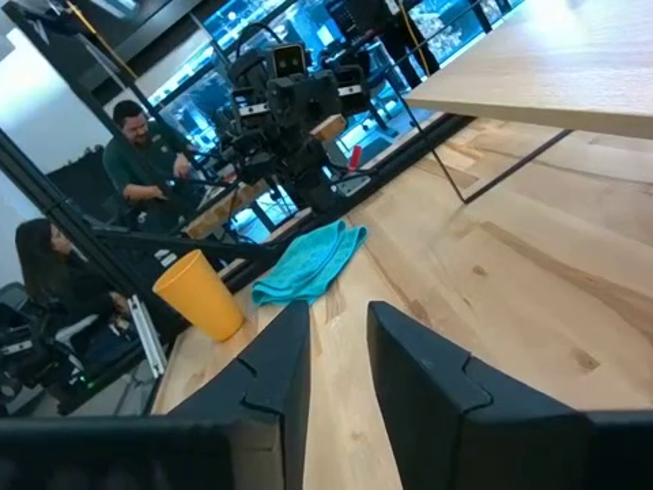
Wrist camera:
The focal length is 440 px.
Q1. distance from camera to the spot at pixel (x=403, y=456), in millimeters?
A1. 84 mm

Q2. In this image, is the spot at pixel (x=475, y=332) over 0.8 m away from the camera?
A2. no

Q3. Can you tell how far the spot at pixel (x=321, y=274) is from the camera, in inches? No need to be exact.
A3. 24 in

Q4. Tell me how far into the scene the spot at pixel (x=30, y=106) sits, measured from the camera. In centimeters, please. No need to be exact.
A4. 338 cm

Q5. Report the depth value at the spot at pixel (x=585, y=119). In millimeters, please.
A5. 210 mm

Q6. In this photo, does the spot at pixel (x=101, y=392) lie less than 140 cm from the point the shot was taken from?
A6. yes

